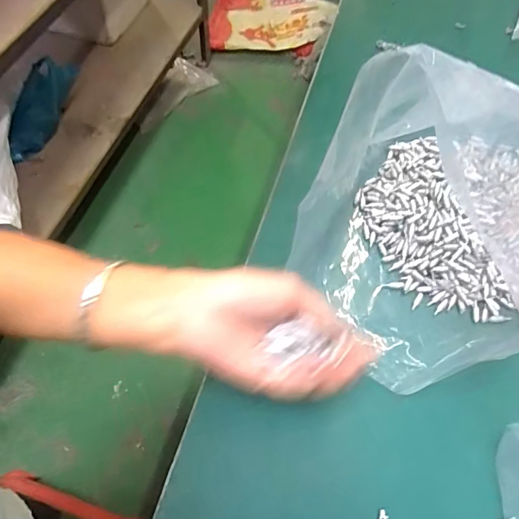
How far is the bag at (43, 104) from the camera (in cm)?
112.9
